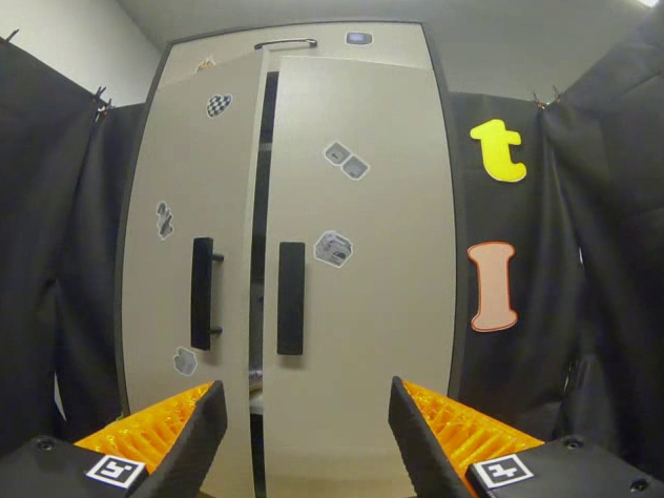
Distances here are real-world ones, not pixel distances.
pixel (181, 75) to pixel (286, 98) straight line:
24.8cm
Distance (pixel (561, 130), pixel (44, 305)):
188.6cm
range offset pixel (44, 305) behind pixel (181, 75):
23.5cm
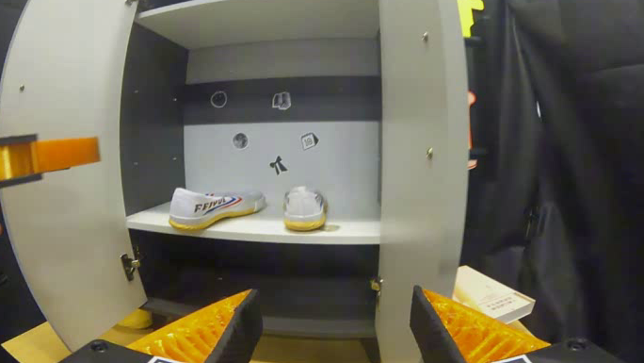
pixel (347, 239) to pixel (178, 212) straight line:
27.9cm
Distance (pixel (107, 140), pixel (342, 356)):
62.6cm
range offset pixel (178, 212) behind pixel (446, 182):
28.1cm
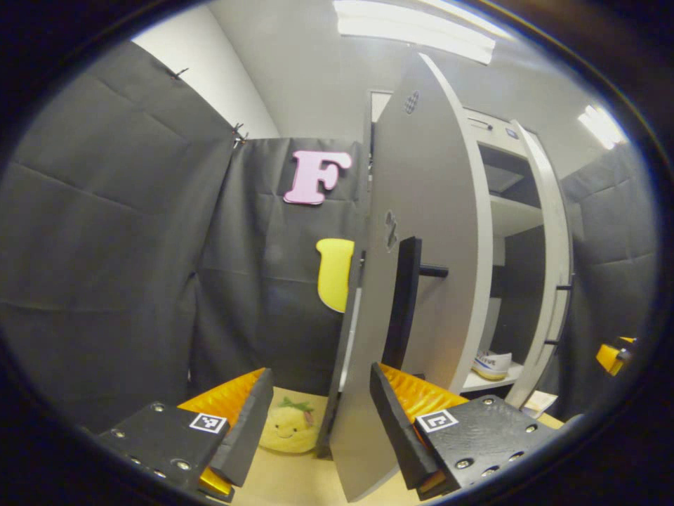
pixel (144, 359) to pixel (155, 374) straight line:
11.6cm
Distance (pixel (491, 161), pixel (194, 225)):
123.0cm
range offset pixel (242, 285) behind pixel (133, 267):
42.2cm
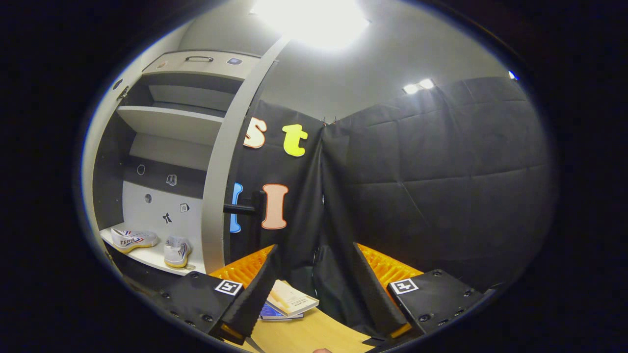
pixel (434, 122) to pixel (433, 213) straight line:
42.0cm
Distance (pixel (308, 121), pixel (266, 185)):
67.3cm
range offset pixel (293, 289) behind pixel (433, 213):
17.0cm
